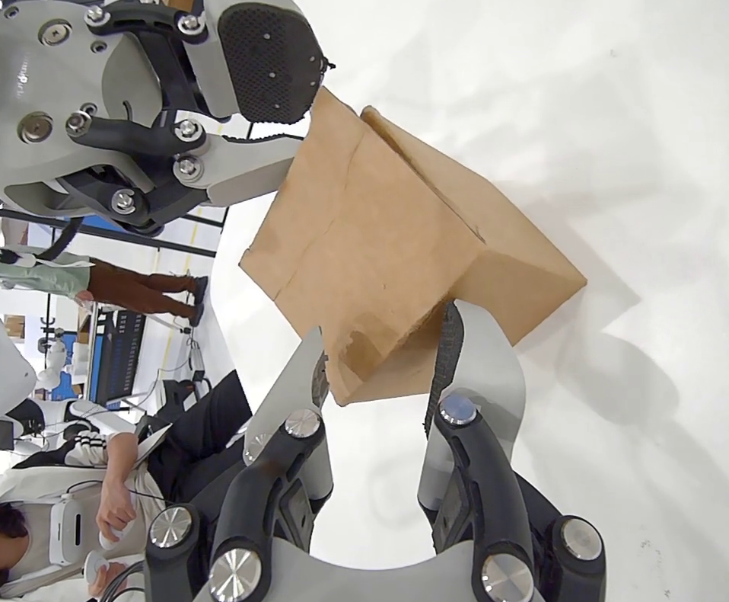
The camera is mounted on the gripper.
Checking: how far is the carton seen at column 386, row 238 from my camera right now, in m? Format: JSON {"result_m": 0.116}
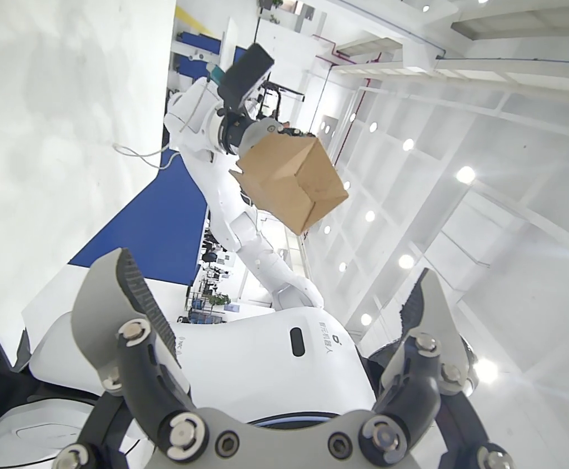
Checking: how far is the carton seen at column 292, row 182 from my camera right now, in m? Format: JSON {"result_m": 0.291}
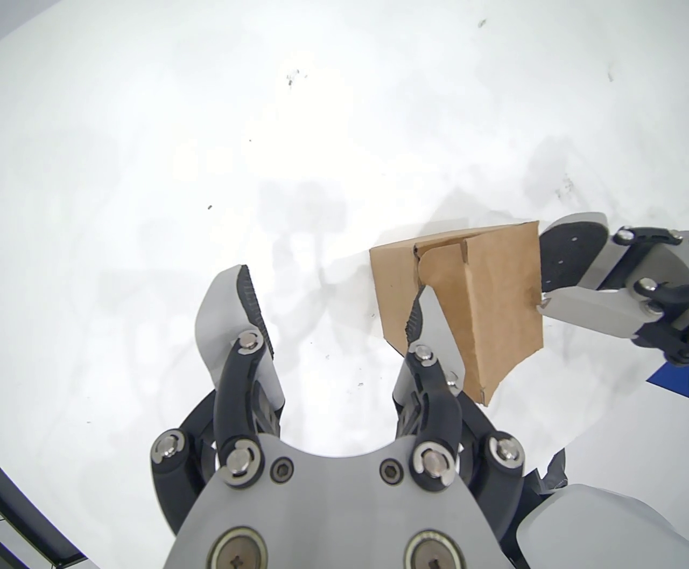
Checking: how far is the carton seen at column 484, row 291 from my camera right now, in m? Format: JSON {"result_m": 0.126}
